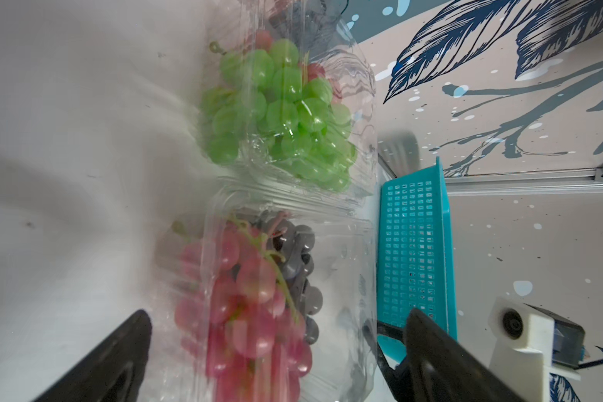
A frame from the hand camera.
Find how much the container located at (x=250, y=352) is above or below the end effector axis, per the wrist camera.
2.4 cm down in the wrist view.
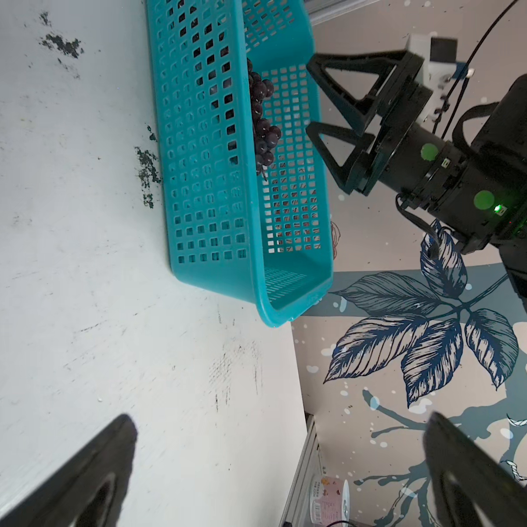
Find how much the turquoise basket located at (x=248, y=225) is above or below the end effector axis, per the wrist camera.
1.6 cm up in the wrist view.
